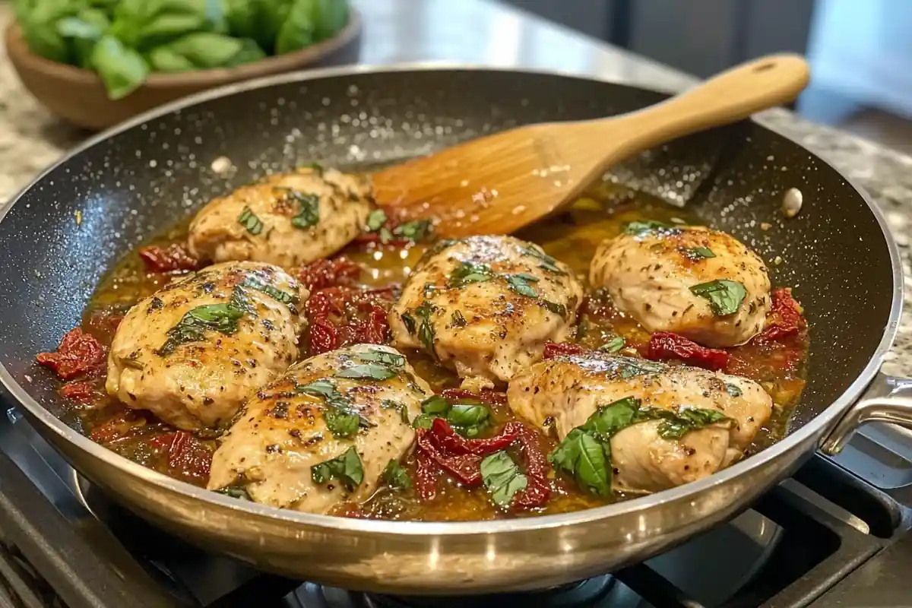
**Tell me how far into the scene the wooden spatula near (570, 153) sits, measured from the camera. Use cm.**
65.2

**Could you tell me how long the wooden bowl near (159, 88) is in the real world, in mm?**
166

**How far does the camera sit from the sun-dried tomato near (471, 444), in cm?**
51.3

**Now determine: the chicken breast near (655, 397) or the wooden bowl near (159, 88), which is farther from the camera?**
wooden bowl

